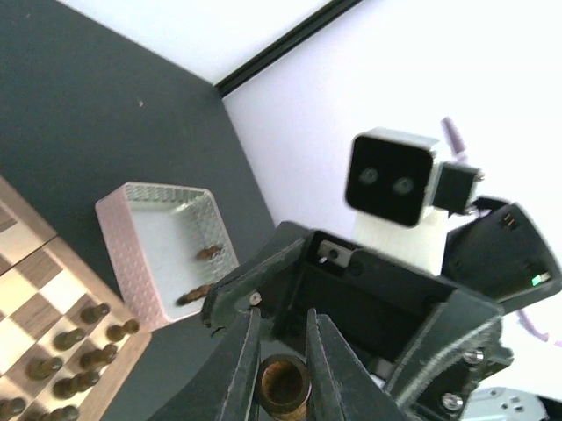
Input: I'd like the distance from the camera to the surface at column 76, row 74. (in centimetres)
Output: It's 47.8 centimetres away.
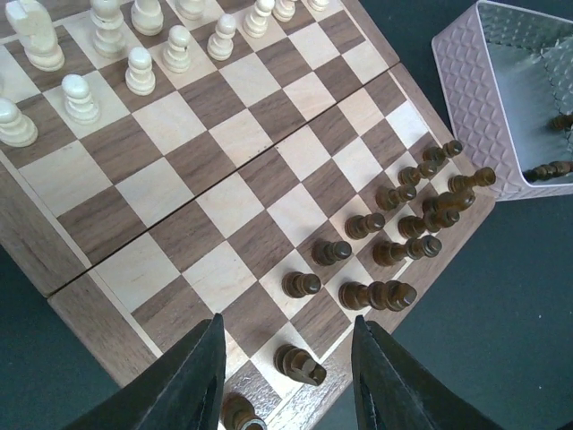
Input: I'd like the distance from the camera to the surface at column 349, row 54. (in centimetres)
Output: It's 26.2 centimetres away.
